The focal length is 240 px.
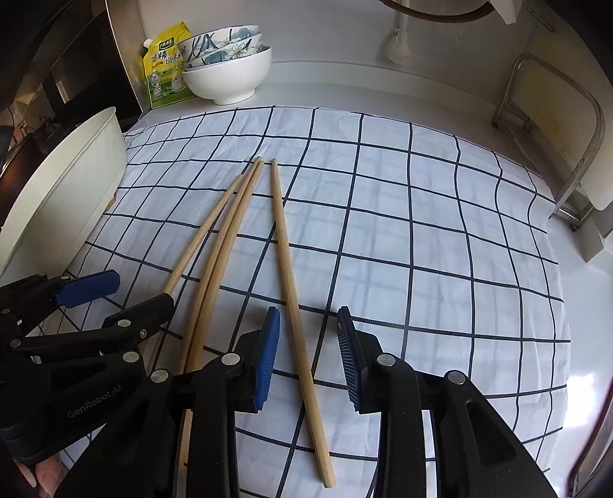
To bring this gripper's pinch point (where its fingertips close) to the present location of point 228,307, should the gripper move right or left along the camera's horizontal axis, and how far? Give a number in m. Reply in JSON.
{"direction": "left", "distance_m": 0.049}

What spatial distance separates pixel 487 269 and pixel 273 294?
0.497 ft

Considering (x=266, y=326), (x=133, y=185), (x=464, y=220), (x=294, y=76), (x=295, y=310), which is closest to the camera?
(x=266, y=326)

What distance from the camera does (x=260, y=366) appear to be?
7.7 cm

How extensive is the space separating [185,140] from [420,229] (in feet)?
0.866

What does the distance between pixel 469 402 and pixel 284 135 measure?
24.2cm

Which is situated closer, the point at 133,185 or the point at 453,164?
the point at 453,164

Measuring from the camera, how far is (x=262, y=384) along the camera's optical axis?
74 millimetres

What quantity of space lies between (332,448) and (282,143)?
0.242 m

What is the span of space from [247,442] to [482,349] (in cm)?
14.8

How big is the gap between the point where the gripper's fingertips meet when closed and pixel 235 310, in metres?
0.045

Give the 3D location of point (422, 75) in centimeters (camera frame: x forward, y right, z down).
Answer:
(25.3, 18.2, -29.5)

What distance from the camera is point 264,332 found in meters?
0.099

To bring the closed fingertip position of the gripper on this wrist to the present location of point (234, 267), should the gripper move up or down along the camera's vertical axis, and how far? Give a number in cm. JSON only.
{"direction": "up", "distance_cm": 3.3}

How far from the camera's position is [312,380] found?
0.369ft

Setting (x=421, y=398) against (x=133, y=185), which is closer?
(x=421, y=398)

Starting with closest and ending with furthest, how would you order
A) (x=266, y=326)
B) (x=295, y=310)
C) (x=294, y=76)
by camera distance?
1. (x=266, y=326)
2. (x=295, y=310)
3. (x=294, y=76)

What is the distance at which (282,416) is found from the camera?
0.103 m

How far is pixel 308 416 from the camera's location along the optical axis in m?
0.102

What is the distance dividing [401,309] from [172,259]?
156 millimetres

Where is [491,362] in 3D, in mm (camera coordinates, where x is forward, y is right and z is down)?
(105, 115, 63)

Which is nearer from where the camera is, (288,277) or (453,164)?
(288,277)

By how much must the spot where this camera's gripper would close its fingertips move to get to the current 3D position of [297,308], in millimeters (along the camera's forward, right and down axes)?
(1, -7, -10)

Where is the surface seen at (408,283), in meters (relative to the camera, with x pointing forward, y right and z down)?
(0.136, 0.062, 0.013)

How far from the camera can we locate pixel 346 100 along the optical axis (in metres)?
0.271

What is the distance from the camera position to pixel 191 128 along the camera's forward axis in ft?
0.751

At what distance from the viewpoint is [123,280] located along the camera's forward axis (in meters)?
0.143
